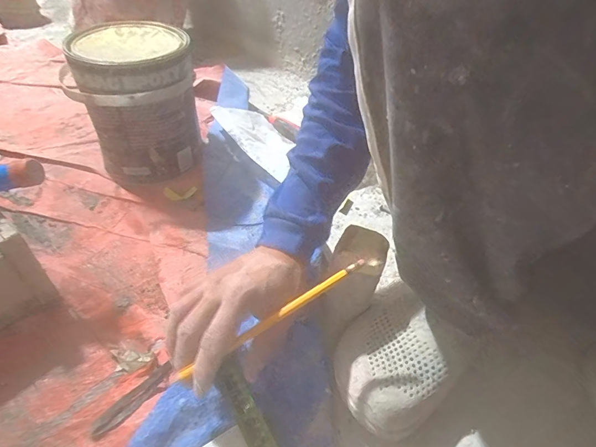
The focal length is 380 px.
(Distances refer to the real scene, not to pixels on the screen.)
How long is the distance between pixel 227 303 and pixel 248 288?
0.020 m

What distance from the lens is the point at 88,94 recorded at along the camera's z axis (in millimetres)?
471

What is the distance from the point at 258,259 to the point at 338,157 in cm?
12.3

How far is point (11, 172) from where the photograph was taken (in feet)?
1.209

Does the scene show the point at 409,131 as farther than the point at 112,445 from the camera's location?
No

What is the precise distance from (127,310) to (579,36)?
1.447ft

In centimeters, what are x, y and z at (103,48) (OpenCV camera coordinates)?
(-27.1, -24.4, 52.8)

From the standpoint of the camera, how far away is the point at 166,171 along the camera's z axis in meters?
0.594

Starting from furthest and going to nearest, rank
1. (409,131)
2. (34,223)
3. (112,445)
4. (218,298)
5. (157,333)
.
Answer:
(34,223) → (157,333) → (112,445) → (218,298) → (409,131)

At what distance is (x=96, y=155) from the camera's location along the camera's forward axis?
0.640m

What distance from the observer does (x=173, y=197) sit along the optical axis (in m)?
0.573

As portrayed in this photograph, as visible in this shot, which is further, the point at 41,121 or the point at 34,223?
the point at 41,121

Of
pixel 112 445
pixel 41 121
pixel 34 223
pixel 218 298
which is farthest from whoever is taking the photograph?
pixel 41 121

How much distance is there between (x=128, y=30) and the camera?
0.553m

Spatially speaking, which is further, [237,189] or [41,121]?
[41,121]

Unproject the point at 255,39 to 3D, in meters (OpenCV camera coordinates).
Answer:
(-0.102, -0.442, 0.910)

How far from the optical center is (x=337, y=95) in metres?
0.362

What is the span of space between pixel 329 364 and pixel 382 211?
0.276 meters

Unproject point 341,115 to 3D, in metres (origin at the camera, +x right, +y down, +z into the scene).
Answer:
(0.041, -0.103, 0.362)

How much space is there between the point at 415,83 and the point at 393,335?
0.297 m

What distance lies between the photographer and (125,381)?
1.239 feet

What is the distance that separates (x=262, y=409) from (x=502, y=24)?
0.353 m

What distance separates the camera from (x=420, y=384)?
35.2 cm
